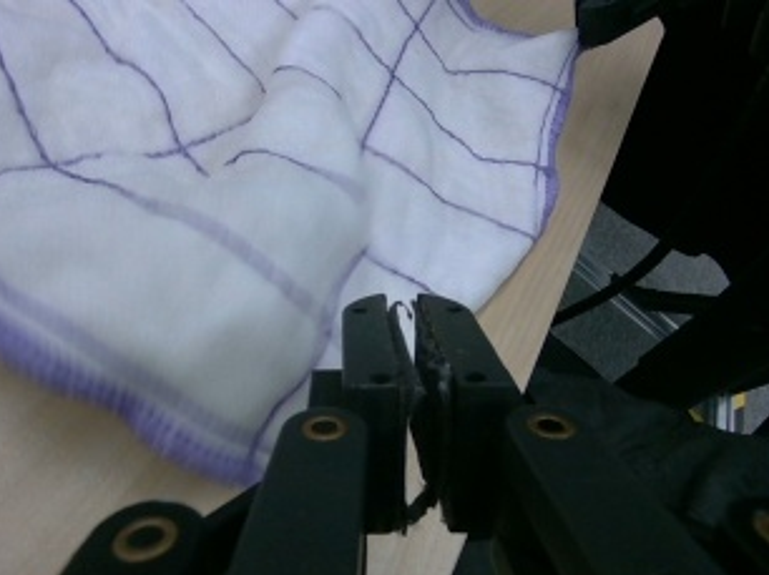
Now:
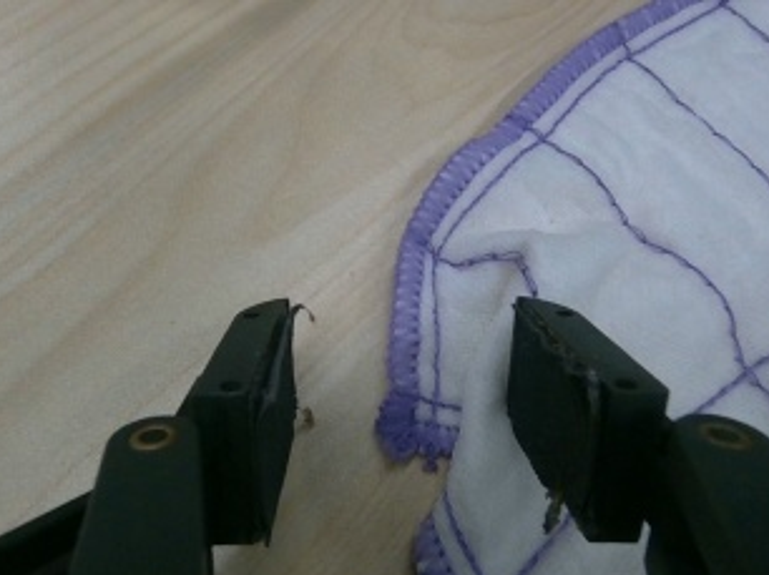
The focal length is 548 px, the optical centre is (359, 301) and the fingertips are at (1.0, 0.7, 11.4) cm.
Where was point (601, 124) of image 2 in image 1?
out of view
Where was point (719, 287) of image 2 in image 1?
[161, 87]
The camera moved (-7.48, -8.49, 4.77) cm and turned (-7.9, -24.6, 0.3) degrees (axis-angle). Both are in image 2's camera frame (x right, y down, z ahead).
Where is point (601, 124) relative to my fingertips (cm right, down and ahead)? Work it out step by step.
Same point in image 1: out of view, so can't triangulate
Depth by eye ≈ 14.7 cm
Right of the camera = (x - centre x) * depth / focal length = (601 - 359) * 14.7 / 548 = 6.5 cm
Down from the camera = (y - centre y) * depth / focal length = (124 - 301) * 14.7 / 548 = -4.7 cm
Offset = (right, down, depth) - fingertips = (6.5, -4.7, 14.7) - (1.0, 0.7, 11.4) = (5.5, -5.4, 3.3) cm
If I closed now, would that point be between the fingertips? no
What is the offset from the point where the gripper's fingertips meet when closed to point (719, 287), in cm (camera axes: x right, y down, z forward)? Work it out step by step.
Same point in image 1: (161, 87)
Lens distortion: small
Corrected for the turn = (161, 87) rotated by (7.9, 24.6, -0.3) degrees = (399, 10)
Disparity in x = 399 - 719 = -320 px
Pixels from centre = 399 - 359 = 40 px
Depth = (focal length * move right - pixels from centre * move ahead) / disparity = (548 * (-7.48) - 40 * 4.77) / (-320) = (-4099.04 - 190.8) / (-320) = -4289.84 / (-320) = 13.4 cm
Right of the camera = (x - centre x) * depth / focal length = (719 - 359) * 13.4 / 548 = 8.8 cm
Down from the camera = (y - centre y) * depth / focal length = (287 - 301) * 13.4 / 548 = -0.3 cm
Offset = (right, down, depth) - fingertips = (8.8, -0.3, 13.4) - (1.0, 0.7, 11.4) = (7.8, -1.0, 2.0) cm
If I closed now, would that point be between the fingertips? no
